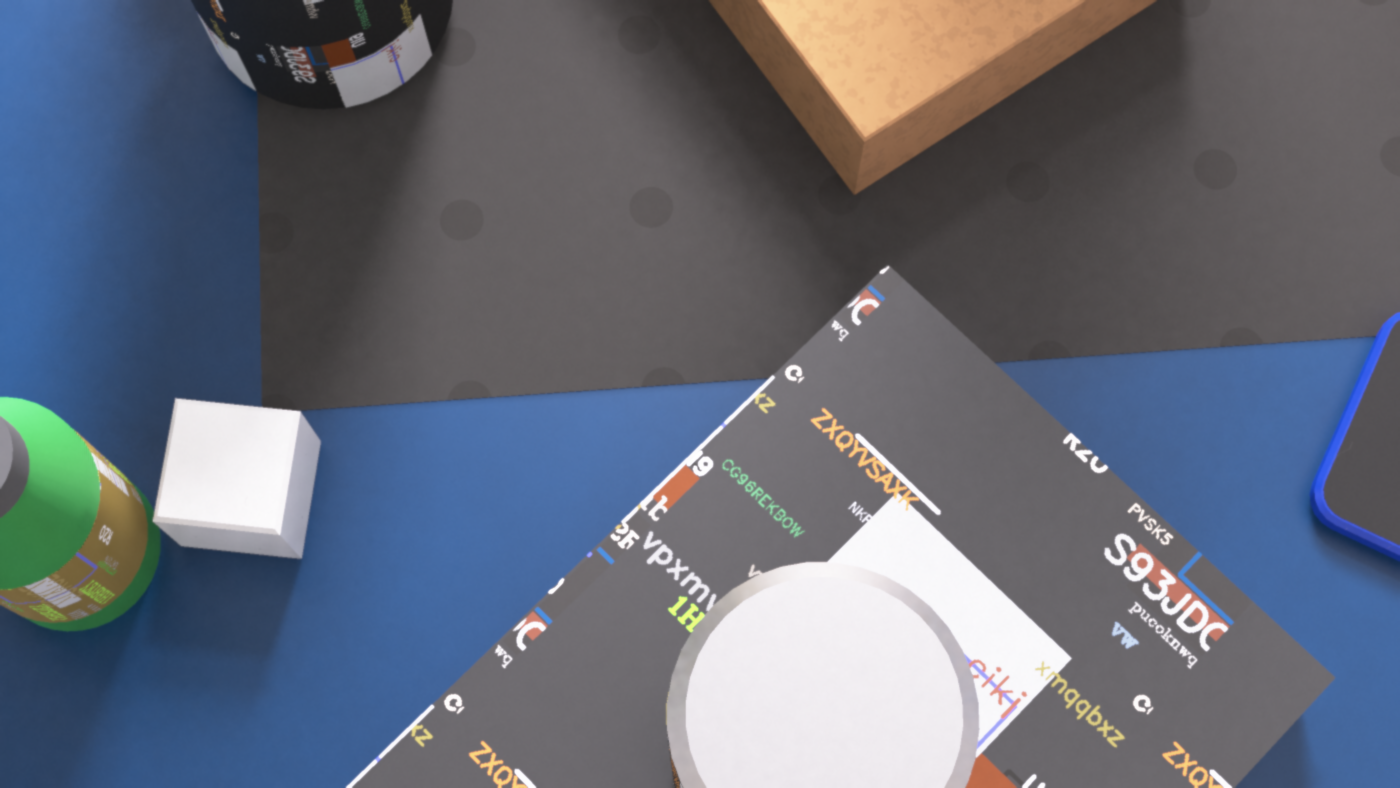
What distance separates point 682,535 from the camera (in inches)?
22.55

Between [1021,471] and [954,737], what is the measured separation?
0.506 feet

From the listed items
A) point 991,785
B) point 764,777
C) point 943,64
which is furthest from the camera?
point 943,64

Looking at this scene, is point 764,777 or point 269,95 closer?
point 764,777

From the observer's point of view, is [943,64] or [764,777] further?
[943,64]

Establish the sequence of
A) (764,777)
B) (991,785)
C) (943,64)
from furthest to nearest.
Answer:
(943,64), (991,785), (764,777)

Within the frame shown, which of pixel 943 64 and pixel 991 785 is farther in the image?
pixel 943 64

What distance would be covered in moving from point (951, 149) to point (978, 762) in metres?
0.188

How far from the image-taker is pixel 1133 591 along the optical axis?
0.568 metres

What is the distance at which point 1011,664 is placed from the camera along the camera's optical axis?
56.3 cm

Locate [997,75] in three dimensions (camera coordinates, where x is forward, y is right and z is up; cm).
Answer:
(61.1, 8.7, 9.3)

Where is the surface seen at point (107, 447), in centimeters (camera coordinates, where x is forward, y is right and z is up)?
(60.8, -17.2, -1.6)

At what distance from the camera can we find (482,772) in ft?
1.821

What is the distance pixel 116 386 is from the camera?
2.010 feet

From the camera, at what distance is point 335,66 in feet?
1.979

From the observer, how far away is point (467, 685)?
22.11 inches

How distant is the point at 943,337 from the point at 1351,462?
123 mm

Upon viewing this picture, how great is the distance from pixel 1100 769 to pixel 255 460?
242 millimetres

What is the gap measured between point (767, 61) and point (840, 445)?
0.125 metres

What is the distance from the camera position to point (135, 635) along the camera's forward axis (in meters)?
0.592

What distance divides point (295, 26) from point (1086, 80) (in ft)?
0.779

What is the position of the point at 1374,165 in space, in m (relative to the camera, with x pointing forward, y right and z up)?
(0.631, 0.203, 0.069)

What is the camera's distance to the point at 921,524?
22.58 inches
